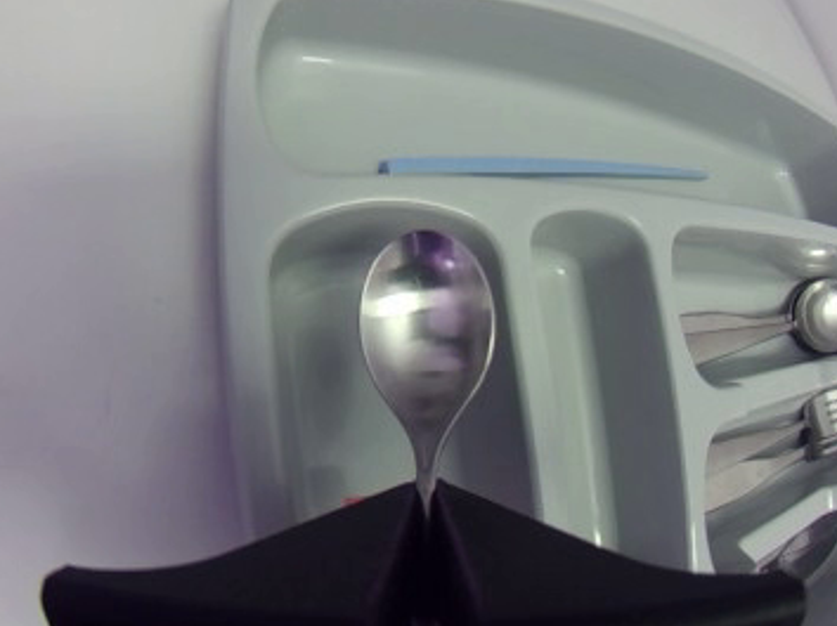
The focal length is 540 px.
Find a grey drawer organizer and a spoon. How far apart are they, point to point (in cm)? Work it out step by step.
Grey drawer organizer: pixel (393, 60), depth: about 17.0 cm
Spoon: pixel (424, 301), depth: about 11.1 cm
Gap in the image plane: about 9.4 cm
Depth gap = 17.0 - 11.1 = 5.9 cm
Straight-line distance = sqrt(gap in the image plane^2 + depth gap^2) = sqrt(9.4^2 + 5.9^2) = 11.1 cm
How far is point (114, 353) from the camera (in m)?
0.13
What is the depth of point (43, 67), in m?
0.12
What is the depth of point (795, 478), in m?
0.23
